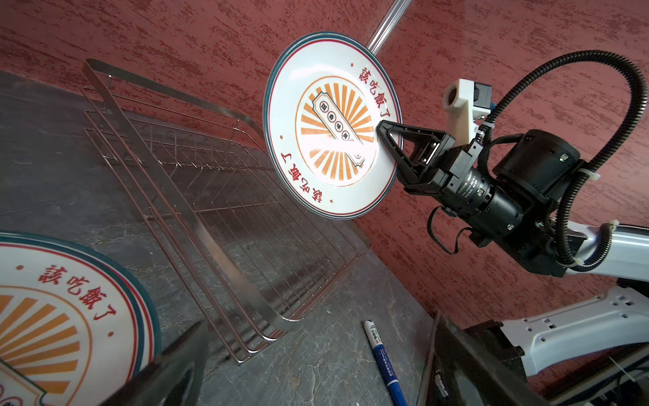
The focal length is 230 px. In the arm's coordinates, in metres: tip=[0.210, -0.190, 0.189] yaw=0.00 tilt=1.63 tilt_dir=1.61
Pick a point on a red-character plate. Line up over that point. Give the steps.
Red-character plate: pixel (330, 97)
Spot straight below the gripper: below the picture
Error right in the picture: about -0.040 m
Error up in the picture: about 0.200 m
Picture right, in the arm's axes = (cos(yaw), sin(yaw)) = (cos(0.00), sin(0.00)) = (1.000, 0.000)
Picture up, in the arm's axes = (-sin(yaw), cos(yaw)) = (0.000, 1.000)
Move = error right * picture right + error up * picture up = -0.040 * (1.000, 0.000) + 0.200 * (0.000, 1.000) = (-0.040, 0.200) m
Target = tip + move = (0.210, -0.190) + (-0.040, 0.200) = (0.170, 0.010) m
Length of the move = sqrt((-0.040)^2 + 0.200^2) = 0.204 m
Already lined up (within 0.02 m)? 0.204 >= 0.02, so no
